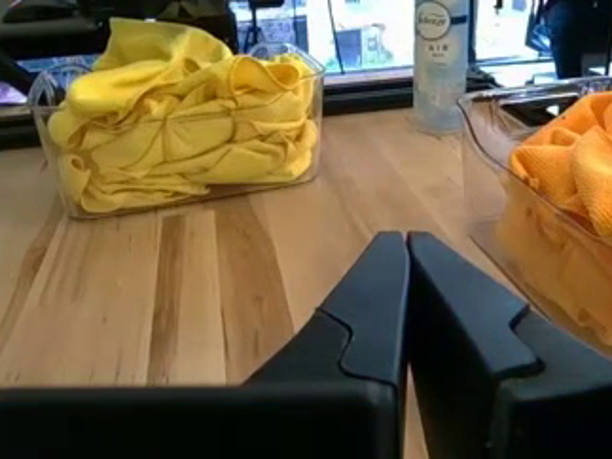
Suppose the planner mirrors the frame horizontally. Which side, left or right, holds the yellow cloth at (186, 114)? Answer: right
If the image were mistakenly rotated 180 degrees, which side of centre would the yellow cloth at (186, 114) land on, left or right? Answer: right
